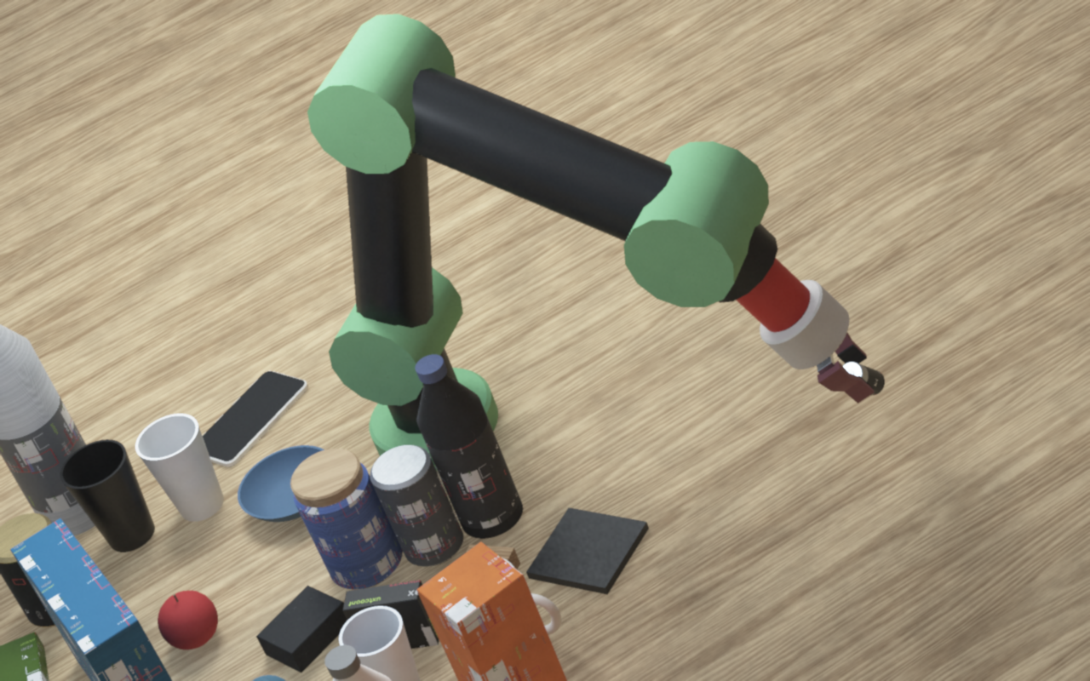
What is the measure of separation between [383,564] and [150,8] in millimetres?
1449

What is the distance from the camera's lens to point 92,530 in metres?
2.685

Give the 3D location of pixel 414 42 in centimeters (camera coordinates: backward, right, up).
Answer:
(-230.0, -12.8, 29.1)

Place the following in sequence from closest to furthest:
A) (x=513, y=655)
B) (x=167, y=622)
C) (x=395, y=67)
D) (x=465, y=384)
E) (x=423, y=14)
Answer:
(x=513, y=655) → (x=395, y=67) → (x=167, y=622) → (x=465, y=384) → (x=423, y=14)

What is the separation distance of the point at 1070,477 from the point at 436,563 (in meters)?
0.657

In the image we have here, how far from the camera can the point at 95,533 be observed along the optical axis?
268.0 cm

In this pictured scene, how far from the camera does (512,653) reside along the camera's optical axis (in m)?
2.131

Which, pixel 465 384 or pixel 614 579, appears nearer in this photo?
pixel 614 579

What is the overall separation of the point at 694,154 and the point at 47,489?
2.889 feet

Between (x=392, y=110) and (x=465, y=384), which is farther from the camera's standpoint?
(x=465, y=384)

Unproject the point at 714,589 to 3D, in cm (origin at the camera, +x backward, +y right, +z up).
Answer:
(-233.4, 16.8, -24.7)

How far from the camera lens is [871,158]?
2804mm

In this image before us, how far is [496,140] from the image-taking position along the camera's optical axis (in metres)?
2.247

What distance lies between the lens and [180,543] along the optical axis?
2.623 meters

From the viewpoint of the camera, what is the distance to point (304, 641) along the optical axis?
2.400m

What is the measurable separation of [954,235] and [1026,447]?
14.44 inches

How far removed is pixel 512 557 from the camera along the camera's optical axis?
7.955 ft
